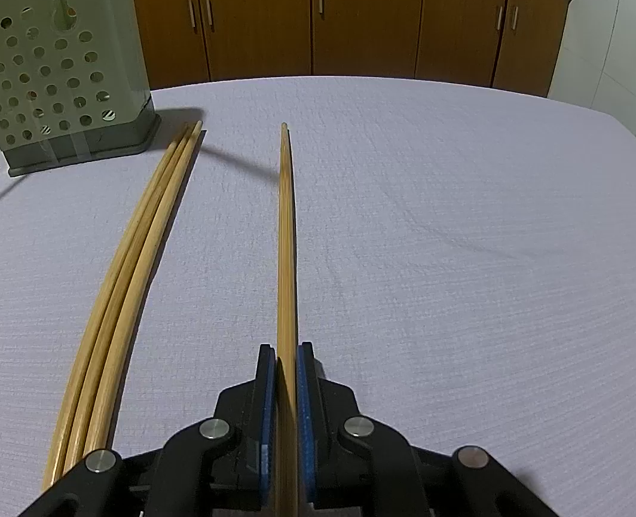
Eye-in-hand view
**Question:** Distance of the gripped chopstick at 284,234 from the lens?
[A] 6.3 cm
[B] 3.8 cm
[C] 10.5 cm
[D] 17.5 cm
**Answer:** [D]

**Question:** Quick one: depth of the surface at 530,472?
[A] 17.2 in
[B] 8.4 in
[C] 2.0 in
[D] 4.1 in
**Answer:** [D]

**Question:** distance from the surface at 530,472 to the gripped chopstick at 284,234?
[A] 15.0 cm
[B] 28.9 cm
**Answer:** [A]

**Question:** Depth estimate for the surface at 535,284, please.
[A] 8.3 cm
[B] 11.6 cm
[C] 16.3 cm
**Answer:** [C]

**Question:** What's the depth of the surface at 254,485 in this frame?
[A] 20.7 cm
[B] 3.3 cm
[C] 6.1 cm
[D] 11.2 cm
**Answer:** [C]

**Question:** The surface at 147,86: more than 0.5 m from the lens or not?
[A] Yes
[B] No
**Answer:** [B]

